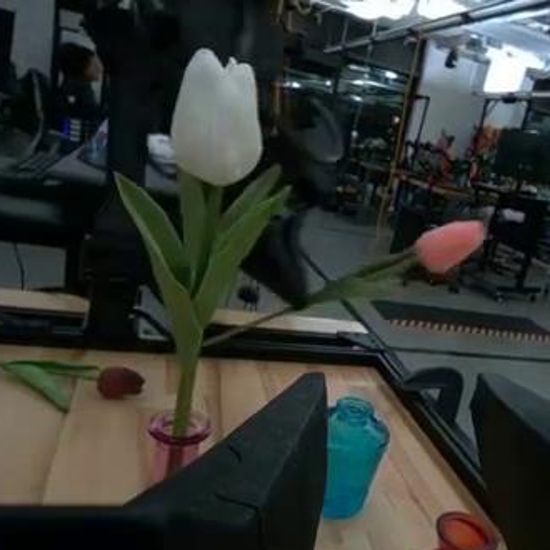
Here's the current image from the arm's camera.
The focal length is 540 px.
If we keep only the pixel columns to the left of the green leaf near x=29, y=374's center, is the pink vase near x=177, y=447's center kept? No
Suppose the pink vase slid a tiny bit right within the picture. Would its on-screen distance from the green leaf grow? Yes
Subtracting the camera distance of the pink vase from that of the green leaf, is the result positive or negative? Positive
